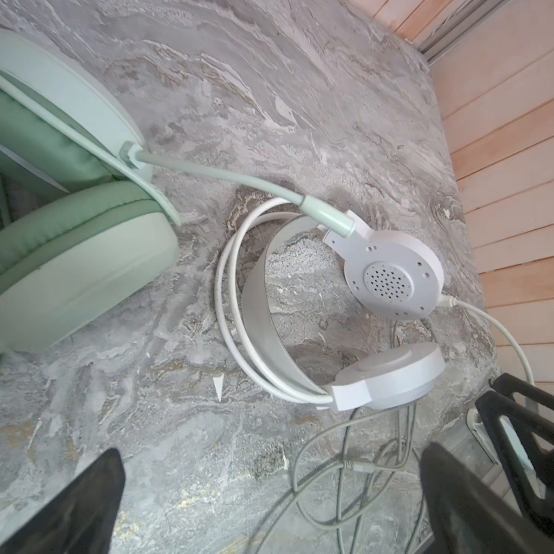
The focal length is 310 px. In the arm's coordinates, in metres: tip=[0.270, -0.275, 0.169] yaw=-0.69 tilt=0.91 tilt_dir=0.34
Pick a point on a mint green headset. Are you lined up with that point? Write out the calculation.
Mint green headset: at (38, 122)
Spot straight below the gripper: (143, 417)
Error right in the picture ≈ -0.078 m
Error up in the picture ≈ 0.123 m
Picture right, in the arm's axes = (cos(yaw), sin(yaw)) = (cos(-0.69), sin(-0.69)) = (0.771, -0.637)
Picture up, in the arm's axes = (-sin(yaw), cos(yaw)) = (0.637, 0.771)
Move = error right × picture right + error up × picture up = -0.078 × (0.771, -0.637) + 0.123 × (0.637, 0.771) = (0.018, 0.145) m
Goal = tip + move = (0.270, -0.275) + (0.018, 0.145) = (0.288, -0.130) m
Length of the move = √(0.018² + 0.145²) = 0.146 m
Lined up (within 0.02 m)? 0.146 ≥ 0.02, so no
